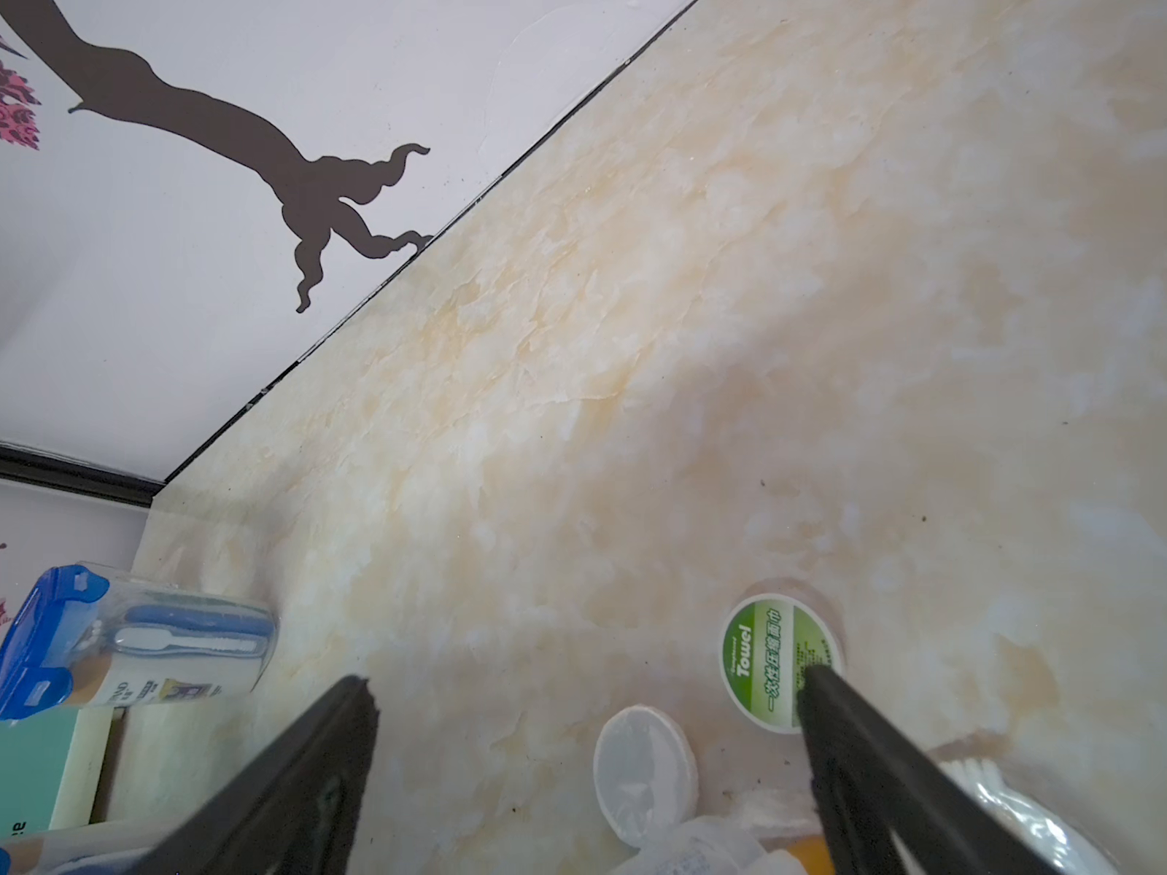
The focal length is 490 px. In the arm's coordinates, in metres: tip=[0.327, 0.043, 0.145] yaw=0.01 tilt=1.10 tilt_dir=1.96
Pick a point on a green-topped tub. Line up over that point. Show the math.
Green-topped tub: at (782, 662)
Where the gripper would land: (789, 712)
Error right in the image: about 0.001 m
Error up in the image: about 0.017 m
Image right, in the arm's axes = (cos(yaw), sin(yaw)) = (cos(0.01), sin(0.01)) = (1.000, 0.010)
Image up, in the arm's axes = (-sin(yaw), cos(yaw)) = (-0.010, 1.000)
Move = error right * image right + error up * image up = 0.001 * (1.000, 0.010) + 0.017 * (-0.010, 1.000) = (0.001, 0.017) m
Target = tip + move = (0.327, 0.043) + (0.001, 0.017) = (0.328, 0.060) m
Distance to move = sqrt(0.001^2 + 0.017^2) = 0.017 m
Lined up before moving (within 0.02 m)? 0.017 < 0.02, so yes
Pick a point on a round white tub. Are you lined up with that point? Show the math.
Round white tub: at (644, 774)
Where the gripper would land: (789, 712)
Error right in the image: about -0.062 m
Error up in the image: about -0.021 m
Image right, in the arm's axes = (cos(yaw), sin(yaw)) = (cos(0.01), sin(0.01)) = (1.000, 0.010)
Image up, in the arm's axes = (-sin(yaw), cos(yaw)) = (-0.010, 1.000)
Move = error right * image right + error up * image up = -0.062 * (1.000, 0.010) + (-0.021) * (-0.010, 1.000) = (-0.062, -0.022) m
Target = tip + move = (0.327, 0.043) + (-0.062, -0.022) = (0.265, 0.021) m
Distance to move = sqrt((-0.062)^2 + (-0.022)^2) = 0.066 m
Lined up (within 0.02 m)? 0.066 >= 0.02, so no
